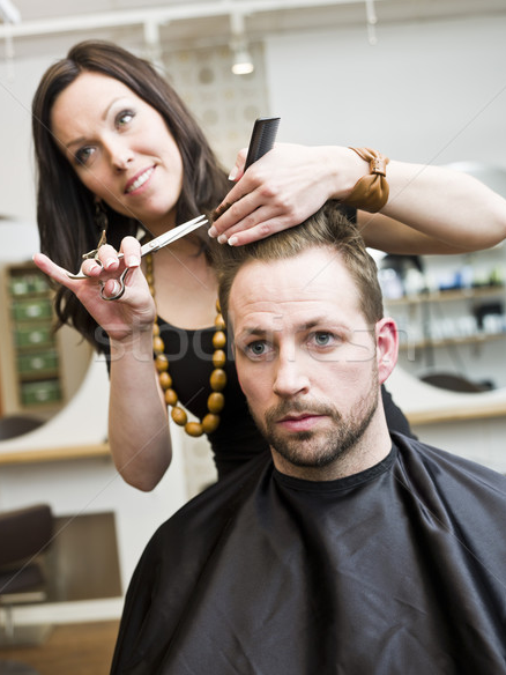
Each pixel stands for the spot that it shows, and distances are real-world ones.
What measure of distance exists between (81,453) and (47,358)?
25.6 inches

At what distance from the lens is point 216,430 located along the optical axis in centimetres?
146

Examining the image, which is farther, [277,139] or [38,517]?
[277,139]

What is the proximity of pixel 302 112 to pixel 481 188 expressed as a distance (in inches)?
107

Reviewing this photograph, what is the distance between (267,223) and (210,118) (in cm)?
316

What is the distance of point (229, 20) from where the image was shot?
3436mm

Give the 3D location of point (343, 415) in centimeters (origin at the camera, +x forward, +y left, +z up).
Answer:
(113, -16, -14)

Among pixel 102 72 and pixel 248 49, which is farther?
pixel 248 49

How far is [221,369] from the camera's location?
1.38 metres

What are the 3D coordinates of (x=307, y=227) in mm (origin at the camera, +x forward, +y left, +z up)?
(1167, -99, 200)

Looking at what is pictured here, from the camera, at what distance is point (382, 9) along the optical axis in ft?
11.6

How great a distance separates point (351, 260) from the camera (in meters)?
1.18

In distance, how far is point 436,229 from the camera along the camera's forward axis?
117 cm

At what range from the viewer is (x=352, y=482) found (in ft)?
3.96

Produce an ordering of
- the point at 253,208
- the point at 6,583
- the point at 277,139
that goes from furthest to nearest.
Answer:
the point at 277,139 > the point at 6,583 > the point at 253,208

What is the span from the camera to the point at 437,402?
12.1 feet

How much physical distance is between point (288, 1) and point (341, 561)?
2.98 meters

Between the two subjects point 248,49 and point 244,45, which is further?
point 248,49

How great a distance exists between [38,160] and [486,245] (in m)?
0.95

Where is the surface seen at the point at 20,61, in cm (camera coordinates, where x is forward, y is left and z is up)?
(333, 120, 142)

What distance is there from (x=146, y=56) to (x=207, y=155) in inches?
89.6

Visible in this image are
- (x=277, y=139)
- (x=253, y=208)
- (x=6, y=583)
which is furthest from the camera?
(x=277, y=139)

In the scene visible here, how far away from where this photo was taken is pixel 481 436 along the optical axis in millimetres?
3699
